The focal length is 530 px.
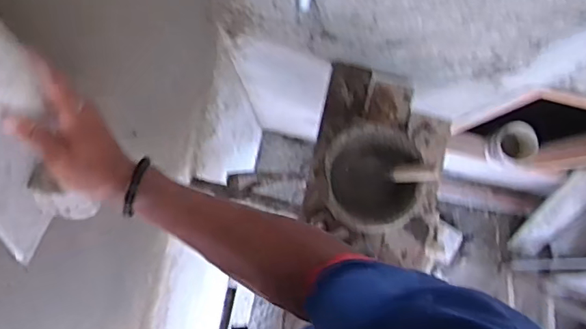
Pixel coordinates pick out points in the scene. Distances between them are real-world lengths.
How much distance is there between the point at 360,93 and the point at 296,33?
251mm

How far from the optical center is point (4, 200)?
0.555 m

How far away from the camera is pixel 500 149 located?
2.417 m

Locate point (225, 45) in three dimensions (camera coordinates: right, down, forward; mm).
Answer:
(-189, -334, 1487)

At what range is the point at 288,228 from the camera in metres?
0.493

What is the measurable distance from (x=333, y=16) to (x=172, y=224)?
795 mm

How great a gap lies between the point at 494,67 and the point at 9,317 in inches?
42.98

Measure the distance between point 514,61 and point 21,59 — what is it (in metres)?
1.016

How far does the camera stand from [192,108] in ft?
4.292

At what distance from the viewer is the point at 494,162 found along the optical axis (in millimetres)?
2500

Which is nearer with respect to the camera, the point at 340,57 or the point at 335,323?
the point at 335,323

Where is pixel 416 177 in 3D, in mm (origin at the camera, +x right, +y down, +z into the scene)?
(302, 33, 1279)

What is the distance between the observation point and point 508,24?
0.993 meters

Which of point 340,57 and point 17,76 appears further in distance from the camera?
point 340,57

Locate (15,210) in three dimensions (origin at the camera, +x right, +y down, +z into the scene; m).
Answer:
(-0.297, 0.049, 0.581)

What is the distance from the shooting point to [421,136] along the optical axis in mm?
1424

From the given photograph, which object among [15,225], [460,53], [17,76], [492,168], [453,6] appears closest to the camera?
[17,76]

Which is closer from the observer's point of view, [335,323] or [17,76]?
[335,323]

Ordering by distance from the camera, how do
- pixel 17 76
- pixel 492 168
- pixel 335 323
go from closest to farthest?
pixel 335 323 → pixel 17 76 → pixel 492 168

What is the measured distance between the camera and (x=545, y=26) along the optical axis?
95.3 centimetres

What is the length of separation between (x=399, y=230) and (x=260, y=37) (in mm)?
625

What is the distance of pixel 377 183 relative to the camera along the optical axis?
1.327m

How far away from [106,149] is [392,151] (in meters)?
0.886
